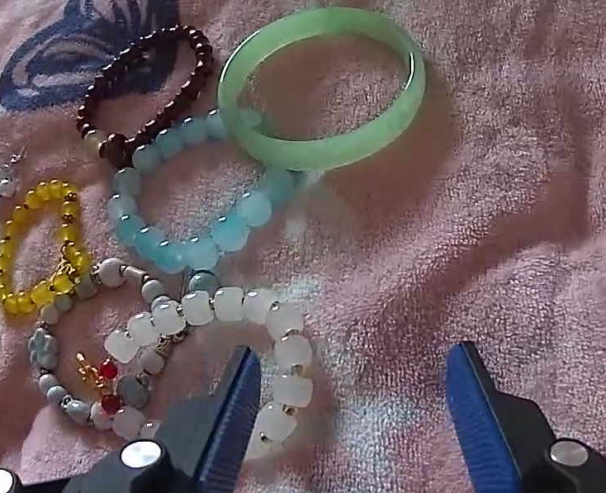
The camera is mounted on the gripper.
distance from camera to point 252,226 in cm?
16.3 cm
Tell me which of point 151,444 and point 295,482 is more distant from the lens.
Point 295,482
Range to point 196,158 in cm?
18.4 cm
